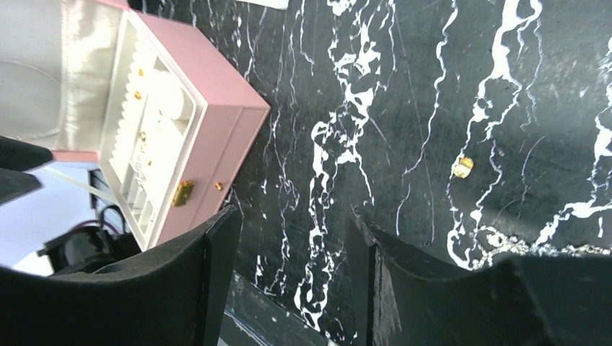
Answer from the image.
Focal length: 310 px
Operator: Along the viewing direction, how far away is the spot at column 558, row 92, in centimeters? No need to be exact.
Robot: about 18 cm
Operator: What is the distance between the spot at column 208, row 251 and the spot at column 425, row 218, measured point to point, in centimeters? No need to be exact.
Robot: about 19 cm
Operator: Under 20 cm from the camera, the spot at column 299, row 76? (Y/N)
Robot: N
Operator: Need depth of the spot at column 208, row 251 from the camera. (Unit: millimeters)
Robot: about 98 mm
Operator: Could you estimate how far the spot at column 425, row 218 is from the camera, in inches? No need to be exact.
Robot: about 9 in
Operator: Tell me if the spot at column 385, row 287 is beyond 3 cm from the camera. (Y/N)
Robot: Y
